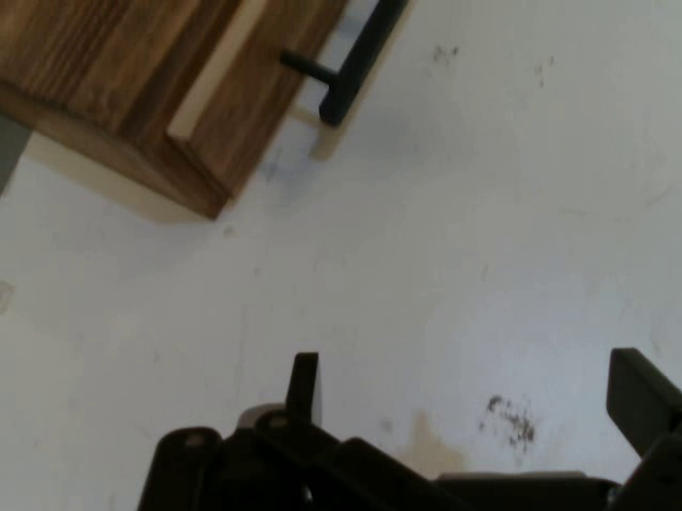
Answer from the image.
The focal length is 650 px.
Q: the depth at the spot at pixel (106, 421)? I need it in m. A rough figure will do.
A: about 0.46 m
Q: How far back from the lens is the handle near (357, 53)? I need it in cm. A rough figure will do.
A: about 43 cm
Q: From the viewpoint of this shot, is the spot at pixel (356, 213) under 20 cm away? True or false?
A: false
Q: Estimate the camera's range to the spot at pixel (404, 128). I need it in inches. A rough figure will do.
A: about 19 in
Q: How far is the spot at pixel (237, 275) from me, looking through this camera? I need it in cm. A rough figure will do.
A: about 48 cm
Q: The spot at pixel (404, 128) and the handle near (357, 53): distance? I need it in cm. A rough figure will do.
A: about 8 cm
